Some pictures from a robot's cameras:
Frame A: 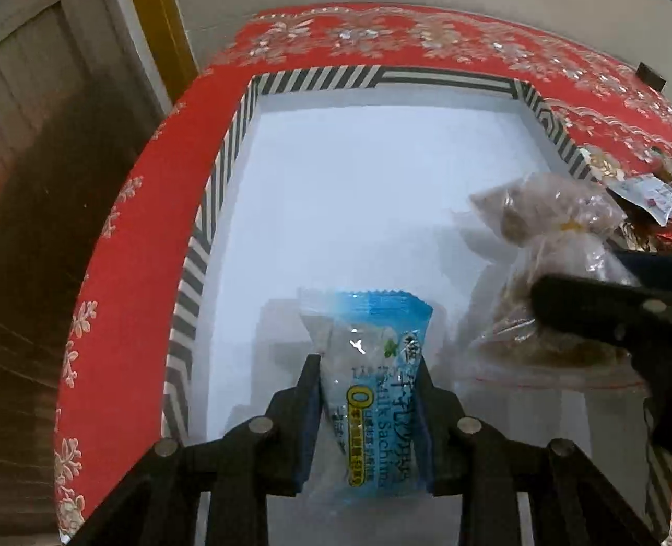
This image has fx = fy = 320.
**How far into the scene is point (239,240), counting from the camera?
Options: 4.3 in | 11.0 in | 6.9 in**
6.9 in

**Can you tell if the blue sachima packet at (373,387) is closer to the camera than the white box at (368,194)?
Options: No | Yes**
Yes

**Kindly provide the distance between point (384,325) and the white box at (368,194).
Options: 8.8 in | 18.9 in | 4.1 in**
4.1 in

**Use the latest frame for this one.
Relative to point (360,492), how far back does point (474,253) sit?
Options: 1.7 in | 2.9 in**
2.9 in

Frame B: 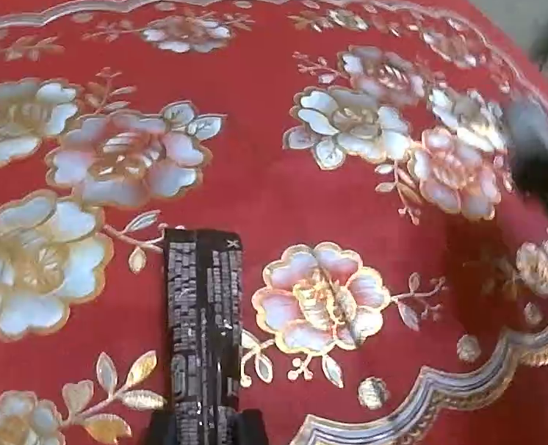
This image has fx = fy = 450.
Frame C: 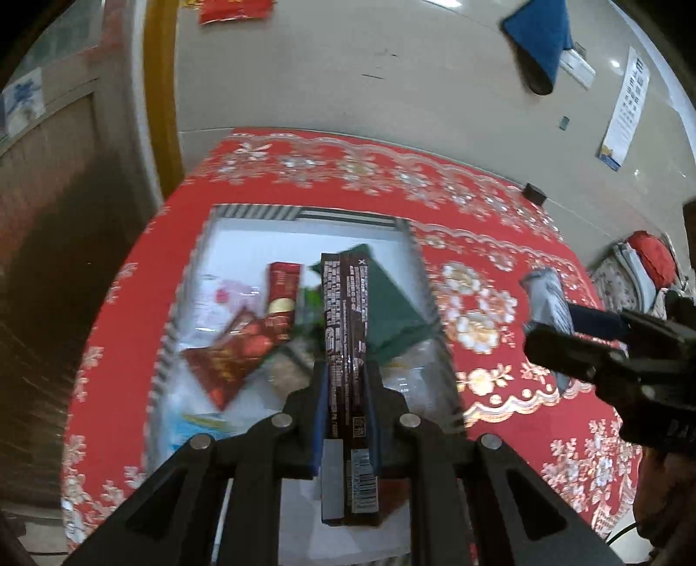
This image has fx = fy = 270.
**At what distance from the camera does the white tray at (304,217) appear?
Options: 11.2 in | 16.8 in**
11.2 in

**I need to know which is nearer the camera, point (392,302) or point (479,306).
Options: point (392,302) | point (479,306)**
point (392,302)

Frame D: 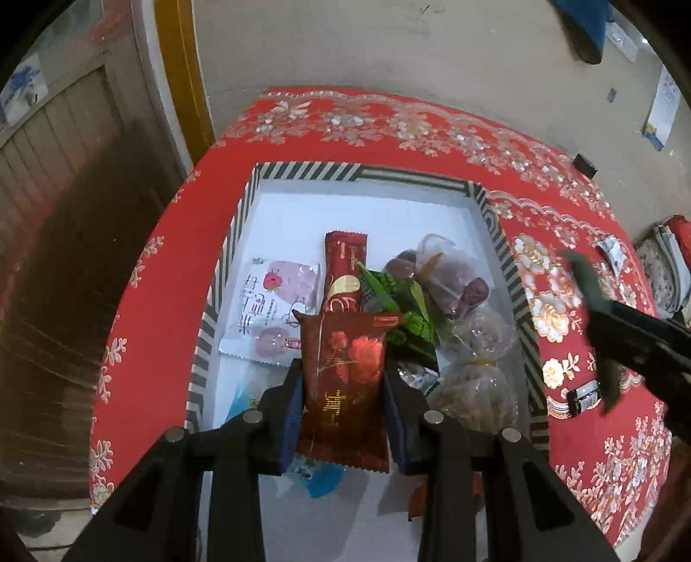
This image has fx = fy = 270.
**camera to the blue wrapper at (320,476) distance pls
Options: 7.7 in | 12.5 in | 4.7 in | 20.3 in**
4.7 in

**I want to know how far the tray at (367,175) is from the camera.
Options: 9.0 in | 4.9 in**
9.0 in

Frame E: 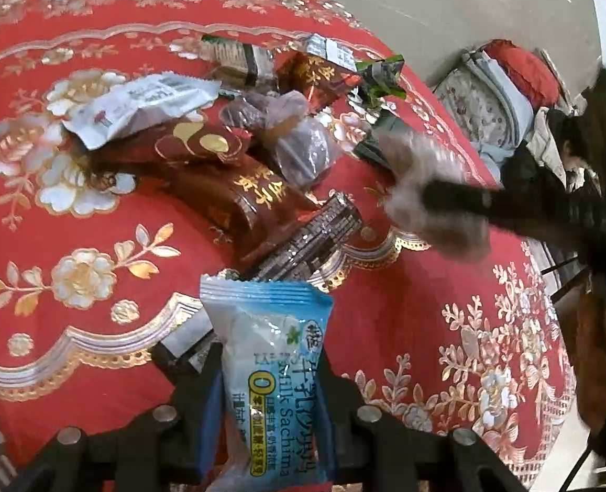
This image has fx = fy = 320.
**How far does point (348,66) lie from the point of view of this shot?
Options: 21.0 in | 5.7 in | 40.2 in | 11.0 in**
11.0 in

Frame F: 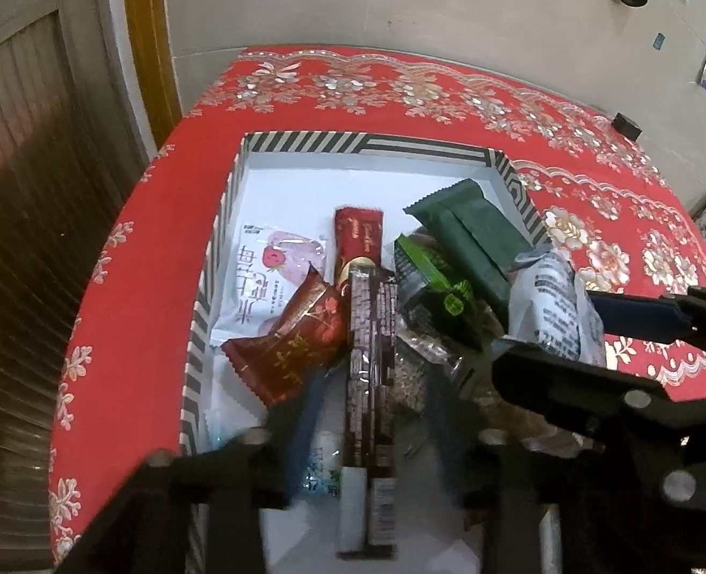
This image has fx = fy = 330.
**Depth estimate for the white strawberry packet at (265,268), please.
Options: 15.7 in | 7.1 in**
7.1 in

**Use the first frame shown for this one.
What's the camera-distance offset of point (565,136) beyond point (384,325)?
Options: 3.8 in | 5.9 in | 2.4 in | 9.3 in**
2.4 in

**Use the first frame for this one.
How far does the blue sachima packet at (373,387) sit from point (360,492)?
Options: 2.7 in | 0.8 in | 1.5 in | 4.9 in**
1.5 in

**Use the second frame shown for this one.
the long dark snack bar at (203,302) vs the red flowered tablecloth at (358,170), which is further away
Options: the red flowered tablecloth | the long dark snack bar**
the red flowered tablecloth

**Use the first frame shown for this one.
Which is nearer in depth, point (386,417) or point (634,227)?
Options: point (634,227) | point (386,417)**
point (386,417)

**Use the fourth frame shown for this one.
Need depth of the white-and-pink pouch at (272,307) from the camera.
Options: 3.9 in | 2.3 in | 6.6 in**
6.6 in

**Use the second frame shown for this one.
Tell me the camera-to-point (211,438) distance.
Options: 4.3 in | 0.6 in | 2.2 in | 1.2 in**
4.3 in

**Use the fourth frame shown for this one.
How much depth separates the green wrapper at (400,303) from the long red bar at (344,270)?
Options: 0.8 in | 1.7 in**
1.7 in

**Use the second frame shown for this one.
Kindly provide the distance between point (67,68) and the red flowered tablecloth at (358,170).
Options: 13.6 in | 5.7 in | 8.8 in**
5.7 in

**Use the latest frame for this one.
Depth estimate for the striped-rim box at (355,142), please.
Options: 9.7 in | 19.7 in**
9.7 in

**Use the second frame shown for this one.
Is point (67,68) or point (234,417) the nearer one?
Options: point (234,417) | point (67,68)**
point (234,417)

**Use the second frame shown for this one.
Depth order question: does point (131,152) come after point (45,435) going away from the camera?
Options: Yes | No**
Yes

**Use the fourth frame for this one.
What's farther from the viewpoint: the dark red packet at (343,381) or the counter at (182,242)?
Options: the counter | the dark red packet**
the counter

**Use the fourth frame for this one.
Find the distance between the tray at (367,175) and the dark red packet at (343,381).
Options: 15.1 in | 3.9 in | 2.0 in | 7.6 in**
7.6 in

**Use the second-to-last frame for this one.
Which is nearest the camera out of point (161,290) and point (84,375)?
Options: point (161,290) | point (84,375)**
point (84,375)

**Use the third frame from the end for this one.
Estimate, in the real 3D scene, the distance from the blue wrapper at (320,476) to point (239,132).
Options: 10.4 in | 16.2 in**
16.2 in

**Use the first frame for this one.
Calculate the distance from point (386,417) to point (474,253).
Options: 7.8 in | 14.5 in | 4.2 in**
4.2 in

